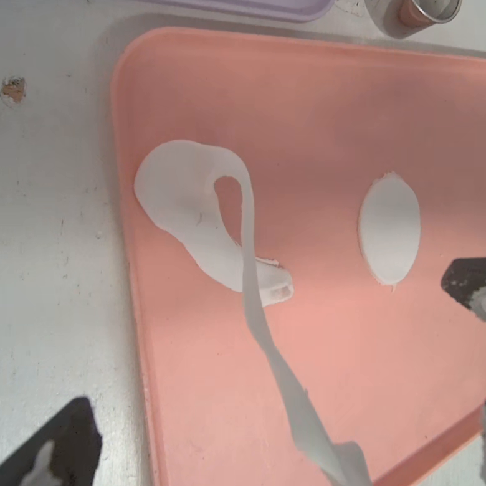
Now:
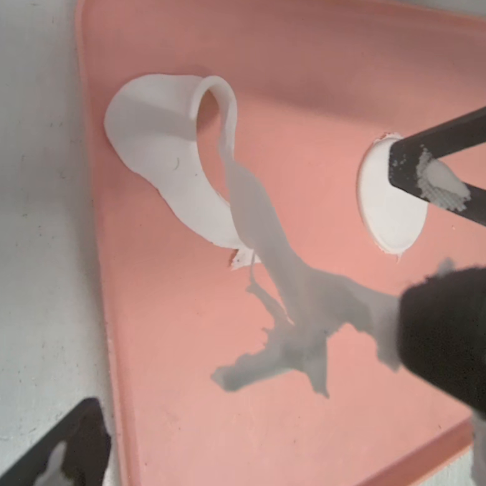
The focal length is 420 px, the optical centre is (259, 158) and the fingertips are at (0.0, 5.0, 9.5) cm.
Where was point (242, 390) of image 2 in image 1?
[258, 420]
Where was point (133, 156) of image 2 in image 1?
[160, 214]
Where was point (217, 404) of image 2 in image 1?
[235, 433]
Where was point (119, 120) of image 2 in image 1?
[148, 182]
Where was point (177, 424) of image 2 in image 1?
[202, 454]
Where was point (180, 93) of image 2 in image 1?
[202, 156]
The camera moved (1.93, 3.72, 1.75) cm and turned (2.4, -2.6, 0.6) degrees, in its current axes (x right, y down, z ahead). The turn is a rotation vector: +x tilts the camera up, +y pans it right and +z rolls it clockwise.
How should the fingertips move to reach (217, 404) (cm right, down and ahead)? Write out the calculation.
Same point in image 1: (235, 433)
Lens distortion: small, but non-square pixels can throw off triangulation
Estimated depth: about 20.5 cm
Right of the camera: about -2.1 cm
Down from the camera: about 11.2 cm
From the fingertips = (right, down, depth) - fingertips = (-2.1, 11.2, 20.5) - (0.0, 5.0, 9.5) = (-2.1, 6.2, 11.0) cm
If I closed now, would that point be between the fingertips? no
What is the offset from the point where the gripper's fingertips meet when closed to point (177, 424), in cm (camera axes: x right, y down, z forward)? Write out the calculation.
Same point in image 1: (202, 454)
Lens distortion: small, but non-square pixels can throw off triangulation
Estimated depth: about 19.4 cm
Right of the camera: about -3.8 cm
Down from the camera: about 11.5 cm
From the fingertips = (right, down, depth) - fingertips = (-3.8, 11.5, 19.4) - (0.0, 5.0, 9.5) = (-3.8, 6.5, 9.9) cm
If I closed now, would that point be between the fingertips? no
